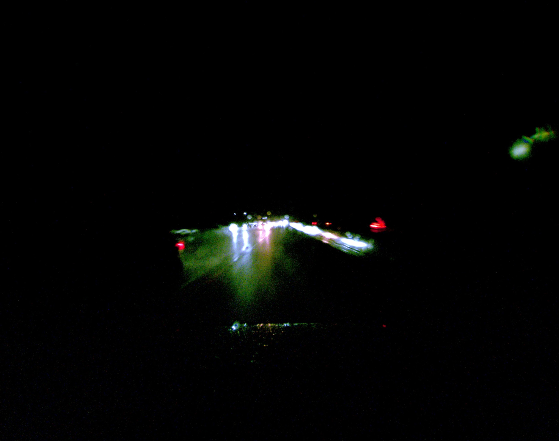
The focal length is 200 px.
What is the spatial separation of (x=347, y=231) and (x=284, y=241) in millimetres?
5259

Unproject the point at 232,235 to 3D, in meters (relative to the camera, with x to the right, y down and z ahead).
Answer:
(-6.29, 1.62, 25.43)

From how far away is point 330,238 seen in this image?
12.5 metres

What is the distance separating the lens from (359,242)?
7.87 m

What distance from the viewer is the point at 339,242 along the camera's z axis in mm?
10470

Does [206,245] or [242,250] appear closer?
[242,250]

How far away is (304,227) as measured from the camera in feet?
89.2

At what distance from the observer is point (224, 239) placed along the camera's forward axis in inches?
775

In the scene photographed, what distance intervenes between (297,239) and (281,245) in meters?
4.33

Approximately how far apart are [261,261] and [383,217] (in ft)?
246

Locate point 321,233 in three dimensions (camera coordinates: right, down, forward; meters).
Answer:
(3.18, 0.83, 15.30)

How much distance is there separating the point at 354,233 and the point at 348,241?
5.82m

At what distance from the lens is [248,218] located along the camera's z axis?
37572 mm

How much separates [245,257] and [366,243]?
5.27m

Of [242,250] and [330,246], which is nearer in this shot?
[242,250]

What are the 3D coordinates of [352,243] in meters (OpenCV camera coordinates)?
(3.14, 0.93, 8.59)

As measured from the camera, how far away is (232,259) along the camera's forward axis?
897 cm

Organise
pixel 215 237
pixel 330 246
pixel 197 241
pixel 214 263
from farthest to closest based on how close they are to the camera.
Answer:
pixel 215 237 → pixel 197 241 → pixel 330 246 → pixel 214 263

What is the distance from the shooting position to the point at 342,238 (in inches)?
391

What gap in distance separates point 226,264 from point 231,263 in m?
0.25

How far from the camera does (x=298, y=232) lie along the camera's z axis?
26.5 m

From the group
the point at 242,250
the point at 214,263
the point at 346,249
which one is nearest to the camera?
the point at 214,263

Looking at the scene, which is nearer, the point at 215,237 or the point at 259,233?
the point at 215,237
